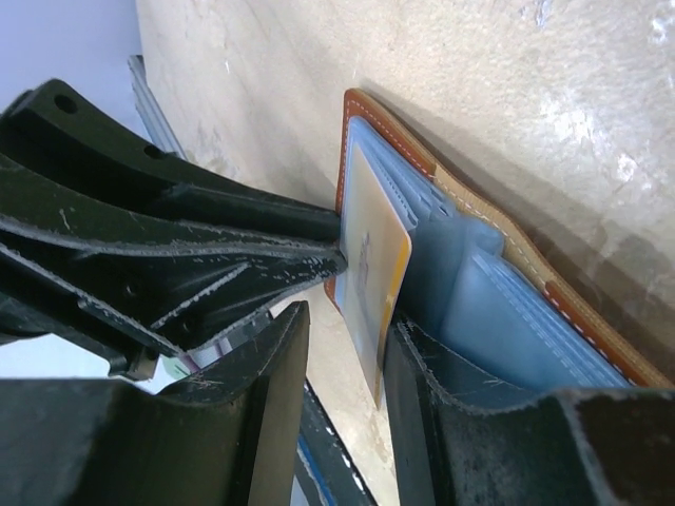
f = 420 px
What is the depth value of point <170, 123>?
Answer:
450 mm
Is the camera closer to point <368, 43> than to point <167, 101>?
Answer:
Yes
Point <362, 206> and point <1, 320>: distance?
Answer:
148 mm
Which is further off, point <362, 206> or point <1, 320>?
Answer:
Point <1, 320>
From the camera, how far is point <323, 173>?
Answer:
189 mm
